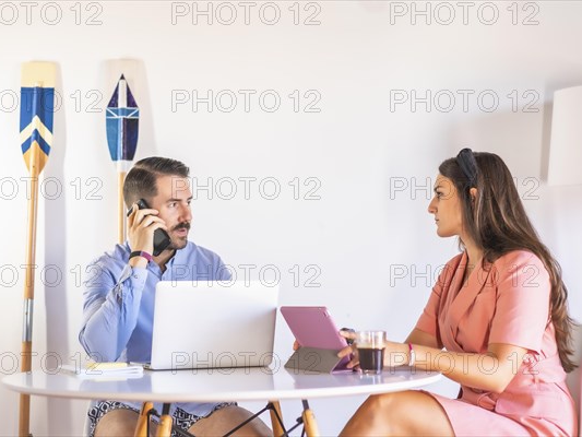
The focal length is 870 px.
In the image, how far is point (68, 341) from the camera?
3.35 metres

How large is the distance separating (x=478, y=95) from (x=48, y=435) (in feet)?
7.00

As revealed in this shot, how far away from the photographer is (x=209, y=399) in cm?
173

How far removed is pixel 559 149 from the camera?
10.5ft

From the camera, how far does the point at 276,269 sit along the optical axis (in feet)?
11.2

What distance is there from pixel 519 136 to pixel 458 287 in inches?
45.4

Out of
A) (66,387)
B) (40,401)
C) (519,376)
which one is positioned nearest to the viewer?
(66,387)

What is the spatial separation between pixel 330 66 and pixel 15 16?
1.23 metres

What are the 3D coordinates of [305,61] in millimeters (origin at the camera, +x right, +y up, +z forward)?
(56, 615, 3431)

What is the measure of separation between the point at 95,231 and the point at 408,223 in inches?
48.1

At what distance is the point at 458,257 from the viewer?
8.51 ft

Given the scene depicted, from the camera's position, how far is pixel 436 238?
3444mm

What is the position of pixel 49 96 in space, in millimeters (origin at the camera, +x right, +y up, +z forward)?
(-919, 464, 3315)

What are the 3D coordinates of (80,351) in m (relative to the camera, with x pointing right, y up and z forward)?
(-0.81, -0.51, 3.34)

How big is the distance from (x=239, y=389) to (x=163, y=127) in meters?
1.78

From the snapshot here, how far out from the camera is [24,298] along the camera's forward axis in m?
3.27

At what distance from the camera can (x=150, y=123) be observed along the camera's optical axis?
11.1 ft

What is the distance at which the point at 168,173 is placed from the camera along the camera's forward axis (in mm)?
2858

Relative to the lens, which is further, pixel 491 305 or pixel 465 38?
pixel 465 38

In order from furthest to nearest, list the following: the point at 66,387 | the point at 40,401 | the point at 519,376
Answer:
1. the point at 40,401
2. the point at 519,376
3. the point at 66,387

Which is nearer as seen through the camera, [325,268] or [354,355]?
[354,355]

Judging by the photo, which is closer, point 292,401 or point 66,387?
point 66,387

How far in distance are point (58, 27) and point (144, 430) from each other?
1.93 m
